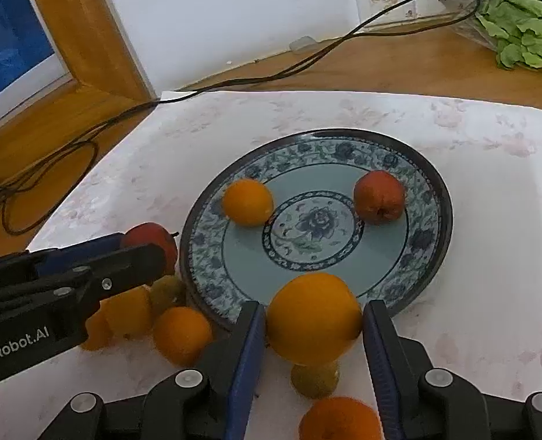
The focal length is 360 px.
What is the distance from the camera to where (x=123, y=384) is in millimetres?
199

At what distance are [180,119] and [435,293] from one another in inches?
13.93

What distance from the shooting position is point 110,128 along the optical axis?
0.496 metres

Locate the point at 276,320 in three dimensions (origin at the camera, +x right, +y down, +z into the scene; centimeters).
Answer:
(0.1, 3.4, 11.9)

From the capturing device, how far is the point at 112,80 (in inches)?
18.36

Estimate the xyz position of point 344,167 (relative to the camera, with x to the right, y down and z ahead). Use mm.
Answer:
(55, -40, 263)

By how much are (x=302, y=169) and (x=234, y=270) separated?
0.320ft

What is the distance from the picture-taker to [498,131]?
0.816 feet

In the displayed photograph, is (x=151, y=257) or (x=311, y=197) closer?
(x=151, y=257)

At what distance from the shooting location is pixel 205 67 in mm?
496

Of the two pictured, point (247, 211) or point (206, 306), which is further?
point (247, 211)

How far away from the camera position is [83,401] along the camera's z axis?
0.070 m

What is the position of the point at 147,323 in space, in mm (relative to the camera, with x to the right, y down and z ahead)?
(-79, 65, 211)

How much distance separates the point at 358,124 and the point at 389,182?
12.6 cm

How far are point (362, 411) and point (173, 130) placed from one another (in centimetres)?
36.3

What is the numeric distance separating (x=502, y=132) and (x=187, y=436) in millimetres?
303

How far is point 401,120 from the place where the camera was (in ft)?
0.980

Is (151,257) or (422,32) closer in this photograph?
(151,257)

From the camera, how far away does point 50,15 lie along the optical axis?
37.4 centimetres

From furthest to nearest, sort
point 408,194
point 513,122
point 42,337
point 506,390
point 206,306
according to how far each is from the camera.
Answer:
point 513,122
point 408,194
point 206,306
point 506,390
point 42,337

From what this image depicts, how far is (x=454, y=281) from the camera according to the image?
7.11 inches

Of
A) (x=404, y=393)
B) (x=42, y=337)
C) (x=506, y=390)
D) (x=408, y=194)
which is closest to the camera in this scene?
(x=404, y=393)

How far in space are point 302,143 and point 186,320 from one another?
0.548ft
